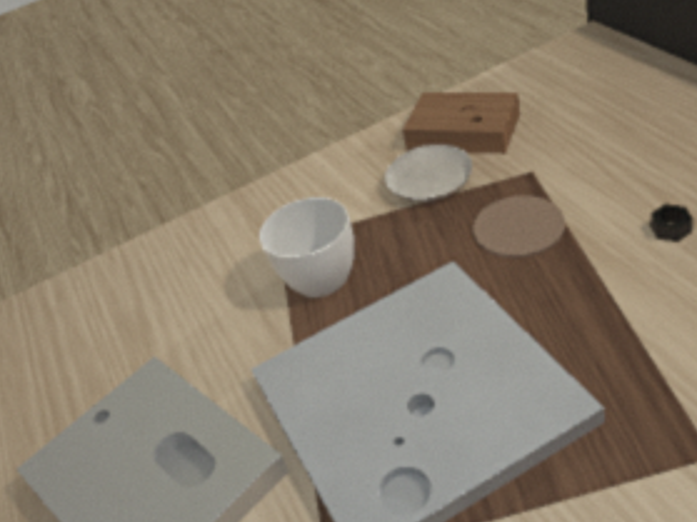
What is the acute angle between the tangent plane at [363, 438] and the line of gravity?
90°
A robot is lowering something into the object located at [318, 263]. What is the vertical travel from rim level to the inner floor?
64 mm
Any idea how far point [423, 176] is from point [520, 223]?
139 mm
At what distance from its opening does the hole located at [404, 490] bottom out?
10 mm
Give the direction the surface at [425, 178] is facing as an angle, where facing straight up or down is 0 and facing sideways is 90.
0°
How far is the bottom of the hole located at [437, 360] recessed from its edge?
8 mm
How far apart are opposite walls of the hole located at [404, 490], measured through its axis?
38 mm
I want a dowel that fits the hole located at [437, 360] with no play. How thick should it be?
28 mm
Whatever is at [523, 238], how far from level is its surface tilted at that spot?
0°
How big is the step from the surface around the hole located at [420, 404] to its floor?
17 mm
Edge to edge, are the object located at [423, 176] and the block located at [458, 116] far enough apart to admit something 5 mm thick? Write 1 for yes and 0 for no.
1
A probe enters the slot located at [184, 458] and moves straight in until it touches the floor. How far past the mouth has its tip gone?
19 mm
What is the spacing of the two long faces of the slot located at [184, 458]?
33 mm
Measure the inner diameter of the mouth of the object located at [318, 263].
83 mm
